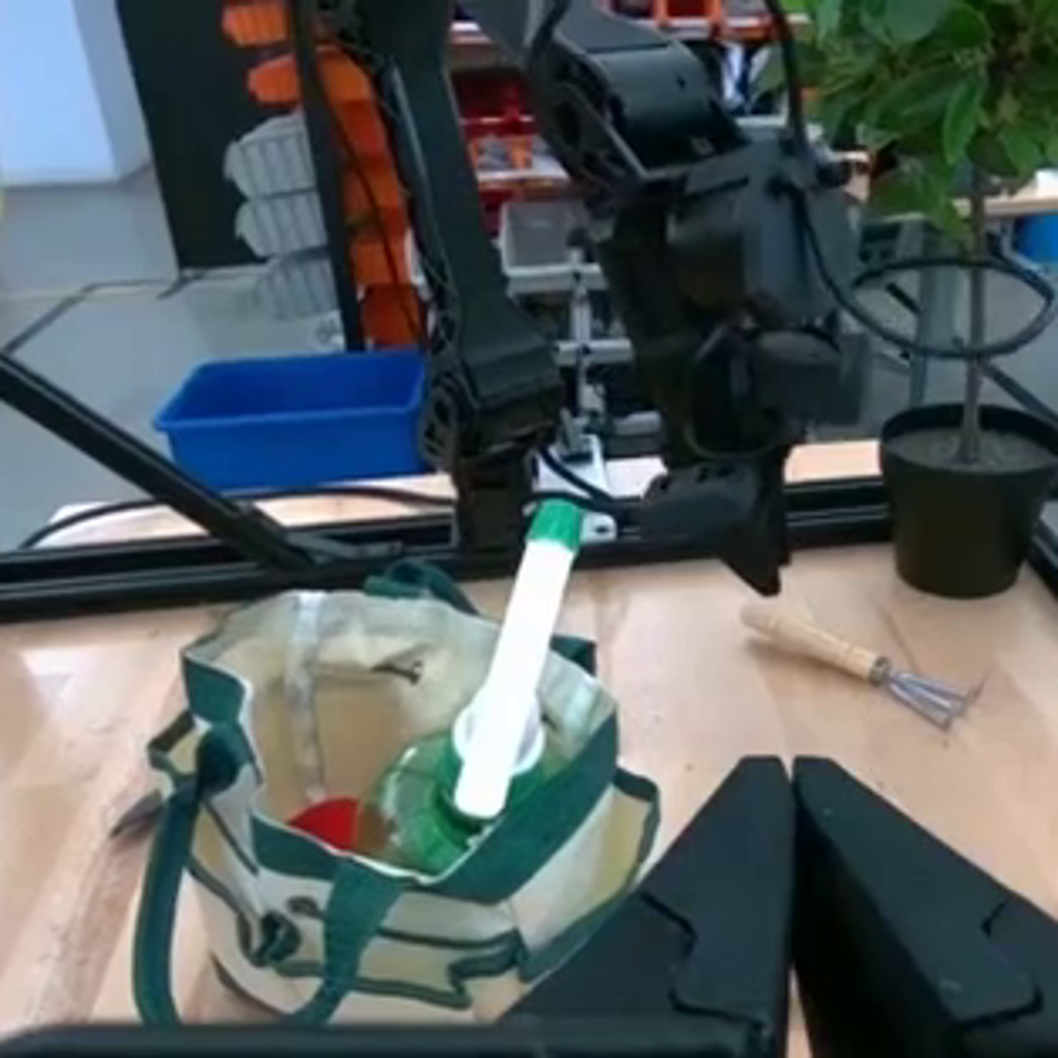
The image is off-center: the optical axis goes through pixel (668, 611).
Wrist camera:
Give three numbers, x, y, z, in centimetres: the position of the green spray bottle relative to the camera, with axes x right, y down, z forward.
(-4.9, 1.9, 32.2)
